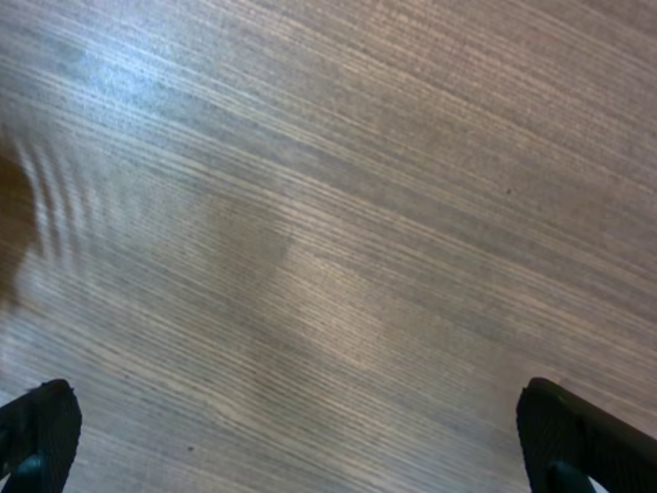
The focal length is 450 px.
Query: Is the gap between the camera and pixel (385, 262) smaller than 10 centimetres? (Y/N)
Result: N
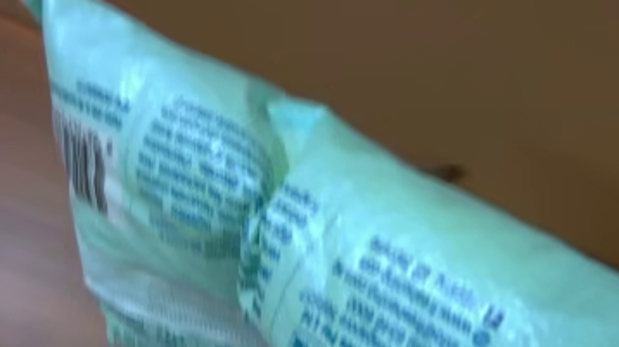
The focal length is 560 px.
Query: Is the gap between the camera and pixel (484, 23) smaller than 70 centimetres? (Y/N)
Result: Y
